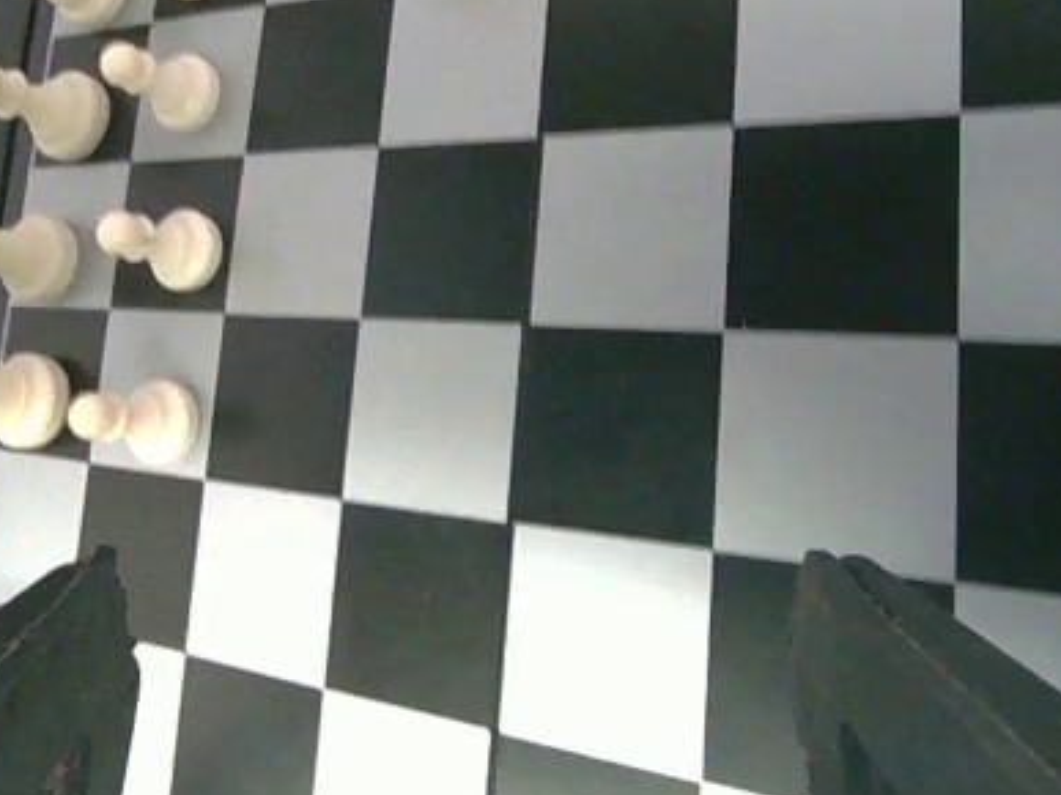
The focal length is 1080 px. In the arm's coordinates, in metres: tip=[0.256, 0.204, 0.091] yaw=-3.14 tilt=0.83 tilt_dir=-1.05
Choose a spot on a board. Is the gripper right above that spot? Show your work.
Board: at (875, 228)
Spot straight below the gripper: (687, 576)
Offset right in the image ≈ 0.030 m
Offset up in the image ≈ 0.047 m
Image right, in the arm's axes = (cos(yaw), sin(yaw)) = (cos(-3.14), sin(-3.14)) = (-1.000, -0.002)
Image up, in the arm's axes = (-sin(yaw), cos(yaw)) = (0.002, -1.000)
Move = offset right × image right + offset up × image up = 0.030 × (-1.000, -0.002) + 0.047 × (0.002, -1.000) = (-0.030, -0.047) m
New position = tip + move = (0.256, 0.204) + (-0.030, -0.047) = (0.226, 0.157) m
Distance to move = √((-0.030)² + (-0.047)²) = 0.056 m
Lined up (within 0.02 m)? 0.056 ≥ 0.02, so no
